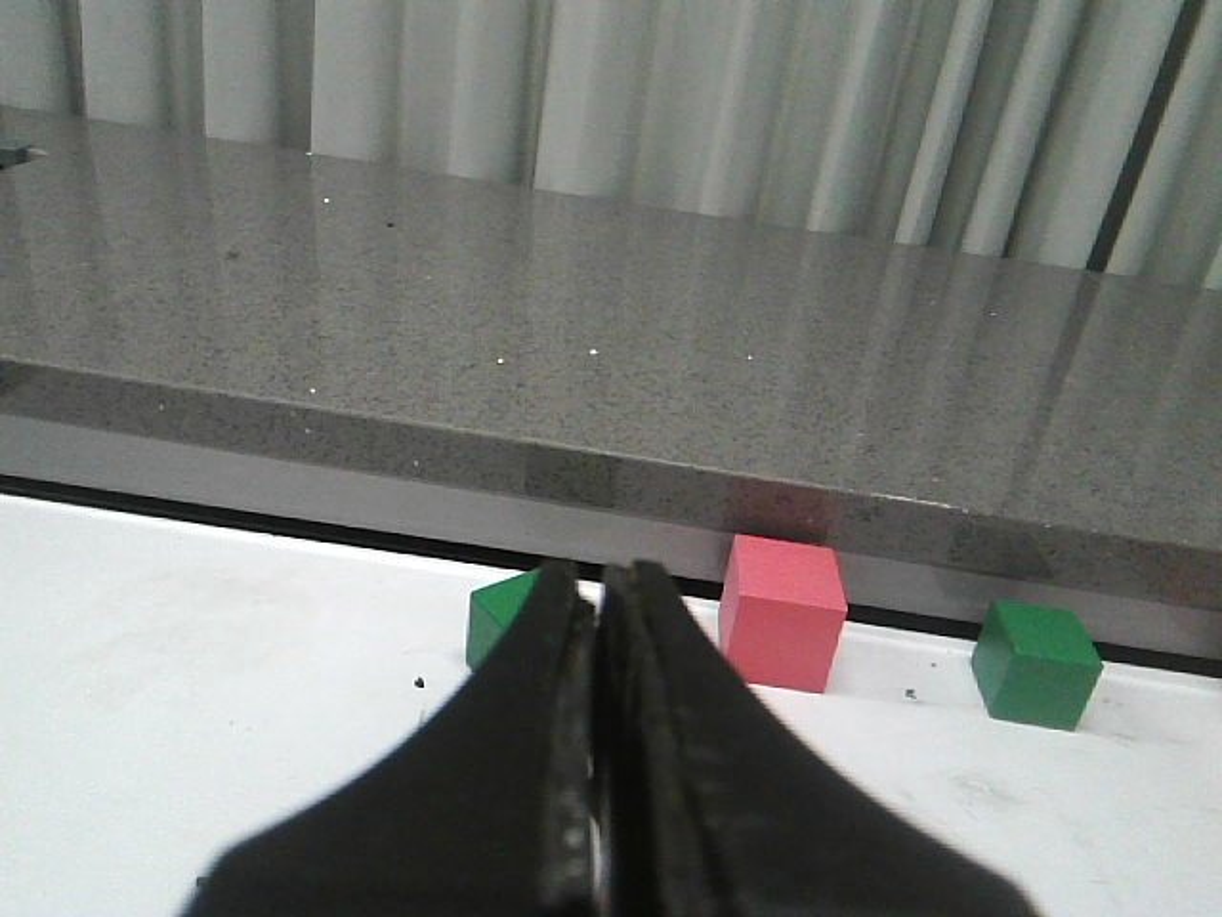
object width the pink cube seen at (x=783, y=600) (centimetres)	7.1
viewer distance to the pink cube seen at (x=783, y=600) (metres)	0.509
